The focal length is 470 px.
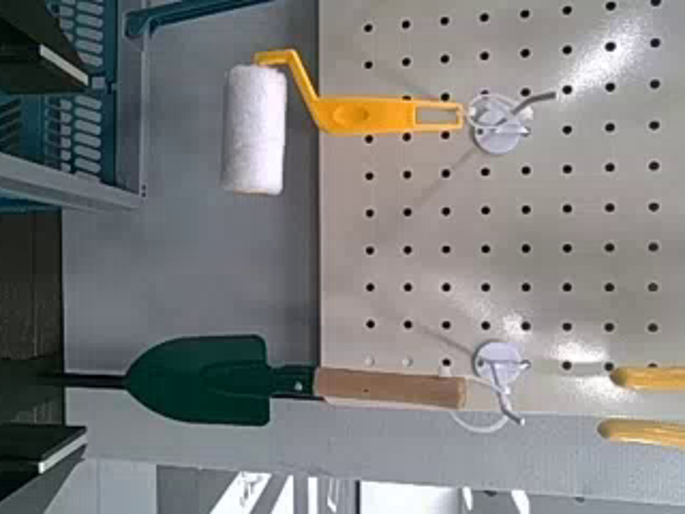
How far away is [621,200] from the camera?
0.346 meters

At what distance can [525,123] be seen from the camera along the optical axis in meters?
0.352

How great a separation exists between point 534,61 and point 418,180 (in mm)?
120

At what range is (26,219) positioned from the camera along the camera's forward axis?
0.391 metres

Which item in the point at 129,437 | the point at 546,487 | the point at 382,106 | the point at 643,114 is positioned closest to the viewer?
the point at 382,106

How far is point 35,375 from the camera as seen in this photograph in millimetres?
400

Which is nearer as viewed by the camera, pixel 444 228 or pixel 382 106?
pixel 382 106

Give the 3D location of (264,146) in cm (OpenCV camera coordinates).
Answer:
(-5.1, -7.1, 29.6)

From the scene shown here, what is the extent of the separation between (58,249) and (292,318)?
237 millimetres

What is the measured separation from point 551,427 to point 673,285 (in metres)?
0.141

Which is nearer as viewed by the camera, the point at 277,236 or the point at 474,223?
the point at 474,223

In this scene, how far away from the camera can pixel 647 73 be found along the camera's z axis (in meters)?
0.343

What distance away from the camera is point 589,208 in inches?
13.73

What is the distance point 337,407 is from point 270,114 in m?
0.248

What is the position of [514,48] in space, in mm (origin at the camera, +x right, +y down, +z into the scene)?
(127, -155, 352)

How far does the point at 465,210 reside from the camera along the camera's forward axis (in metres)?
0.358

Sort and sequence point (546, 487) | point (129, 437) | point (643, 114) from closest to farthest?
1. point (643, 114)
2. point (546, 487)
3. point (129, 437)

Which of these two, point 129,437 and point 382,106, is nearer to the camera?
point 382,106

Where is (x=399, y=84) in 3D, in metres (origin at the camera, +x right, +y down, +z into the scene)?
(0.043, -0.133, 0.361)

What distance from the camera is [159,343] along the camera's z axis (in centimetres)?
39.3

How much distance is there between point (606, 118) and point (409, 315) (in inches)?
7.96

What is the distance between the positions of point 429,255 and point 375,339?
0.253 ft

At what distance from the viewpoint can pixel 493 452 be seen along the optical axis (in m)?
0.388
